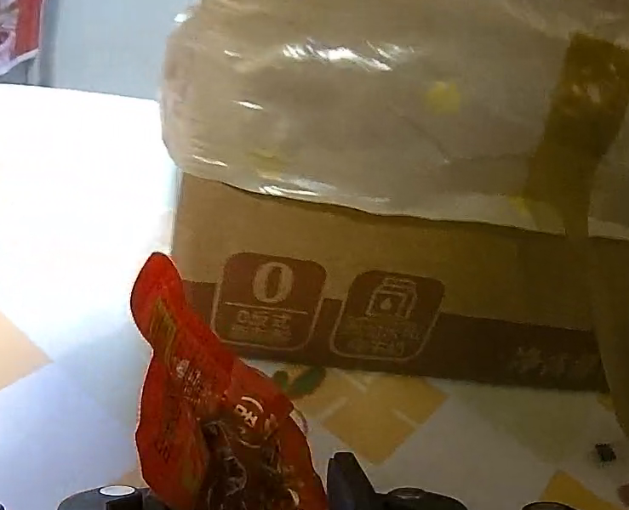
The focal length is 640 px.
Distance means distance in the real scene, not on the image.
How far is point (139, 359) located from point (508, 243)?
14.0cm

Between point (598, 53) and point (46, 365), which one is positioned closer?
point (598, 53)

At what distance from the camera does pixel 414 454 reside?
227mm

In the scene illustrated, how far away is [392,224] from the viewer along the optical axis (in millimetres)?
205

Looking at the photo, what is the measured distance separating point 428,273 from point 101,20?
1438mm

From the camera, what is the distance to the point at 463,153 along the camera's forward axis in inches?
7.22

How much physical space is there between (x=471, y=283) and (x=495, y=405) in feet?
0.22

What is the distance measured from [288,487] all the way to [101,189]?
0.24 m

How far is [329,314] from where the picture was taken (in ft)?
0.75

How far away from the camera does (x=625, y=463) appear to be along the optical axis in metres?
0.25

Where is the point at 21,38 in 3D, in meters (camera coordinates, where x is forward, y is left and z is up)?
(1.163, 0.590, 0.460)

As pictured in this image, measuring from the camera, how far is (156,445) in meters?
0.11

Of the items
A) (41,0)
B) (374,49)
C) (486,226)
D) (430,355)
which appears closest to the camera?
(374,49)

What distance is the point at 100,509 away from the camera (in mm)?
91

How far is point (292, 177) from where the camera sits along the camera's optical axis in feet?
0.61

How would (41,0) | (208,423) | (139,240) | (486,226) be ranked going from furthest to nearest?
(41,0) → (139,240) → (486,226) → (208,423)

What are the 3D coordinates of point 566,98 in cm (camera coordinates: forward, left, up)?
(17.6, -7.5, 4.7)

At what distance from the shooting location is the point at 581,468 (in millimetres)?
240

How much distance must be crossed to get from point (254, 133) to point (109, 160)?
0.621 ft

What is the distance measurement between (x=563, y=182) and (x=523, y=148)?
0.02m

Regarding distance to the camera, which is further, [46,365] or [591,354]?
[591,354]

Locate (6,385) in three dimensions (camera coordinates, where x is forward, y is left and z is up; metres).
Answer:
(0.202, 0.108, -0.045)

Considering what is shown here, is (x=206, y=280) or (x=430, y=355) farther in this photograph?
(x=430, y=355)
